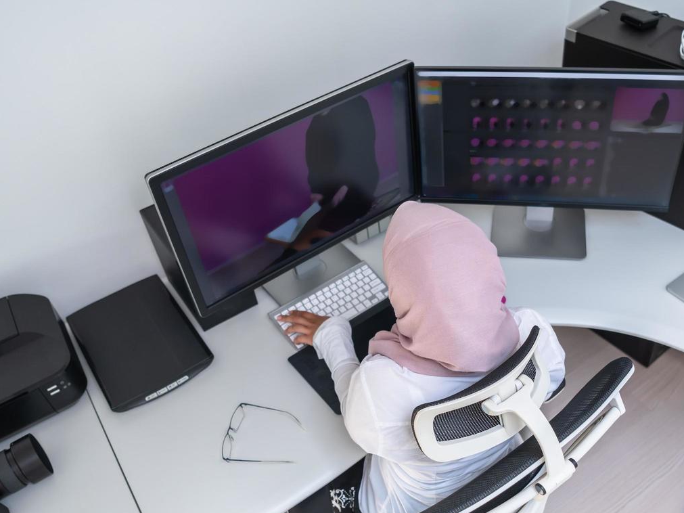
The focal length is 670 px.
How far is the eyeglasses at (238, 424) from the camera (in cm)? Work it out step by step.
Edges: (226, 427), (303, 427)
True span ≈ 16.4 cm
Apparent span = 303 - 226 = 77 px
Distance = focal length × true span / apparent span = 670 × 16.4 / 77 = 142.7 cm
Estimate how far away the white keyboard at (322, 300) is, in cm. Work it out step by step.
Edges: (279, 329), (378, 274)
True span ≈ 27.4 cm
Apparent span = √((378 - 279)² + (329 - 274)²) = 113 px
Distance = focal length × true span / apparent span = 670 × 27.4 / 113 = 162.5 cm
